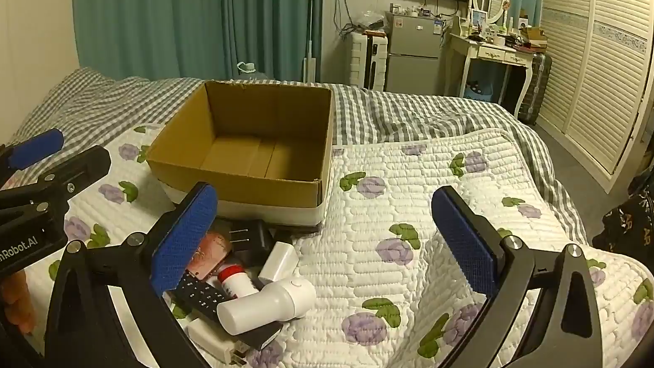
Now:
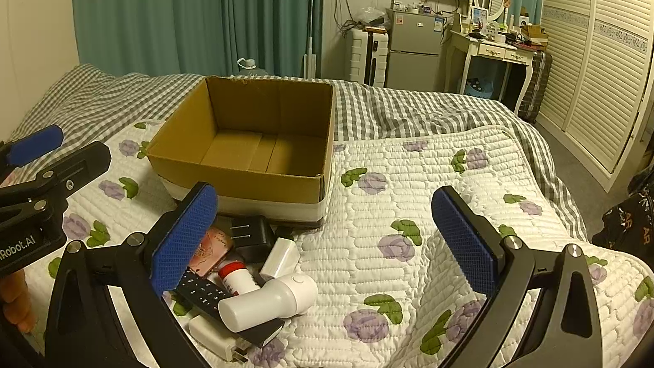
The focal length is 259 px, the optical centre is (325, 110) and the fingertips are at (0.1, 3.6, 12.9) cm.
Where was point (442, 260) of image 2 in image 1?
[440, 264]
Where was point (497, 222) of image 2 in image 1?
[495, 225]
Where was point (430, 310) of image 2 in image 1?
[428, 313]
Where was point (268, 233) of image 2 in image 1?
[267, 237]
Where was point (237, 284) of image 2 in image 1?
[236, 287]
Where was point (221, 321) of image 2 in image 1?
[220, 324]
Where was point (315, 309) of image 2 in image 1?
[313, 313]
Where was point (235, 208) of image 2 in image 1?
[234, 212]
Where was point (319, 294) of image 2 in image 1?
[317, 298]
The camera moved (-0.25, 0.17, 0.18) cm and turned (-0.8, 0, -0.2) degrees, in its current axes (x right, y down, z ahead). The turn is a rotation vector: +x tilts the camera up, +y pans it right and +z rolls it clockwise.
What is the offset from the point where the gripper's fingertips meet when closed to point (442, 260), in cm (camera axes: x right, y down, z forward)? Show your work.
In image 1: (440, 264)
Lens distortion: too large to triangulate
Depth by eye ≈ 24.4 cm
Right of the camera ≈ 13.7 cm
Down from the camera ≈ 17.6 cm
From the fingertips = (right, down, depth) - fingertips = (13.7, 17.6, 24.4) - (0.1, 3.6, 12.9) = (13.6, 14.0, 11.5) cm
Between the fingers? no
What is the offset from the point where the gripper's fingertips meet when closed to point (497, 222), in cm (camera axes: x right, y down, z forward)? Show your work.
In image 1: (495, 225)
Lens distortion: too large to triangulate
Depth by eye ≈ 23.8 cm
Right of the camera ≈ 20.6 cm
Down from the camera ≈ 13.4 cm
From the fingertips = (right, down, depth) - fingertips = (20.6, 13.4, 23.8) - (0.1, 3.6, 12.9) = (20.5, 9.8, 10.9) cm
Between the fingers? no
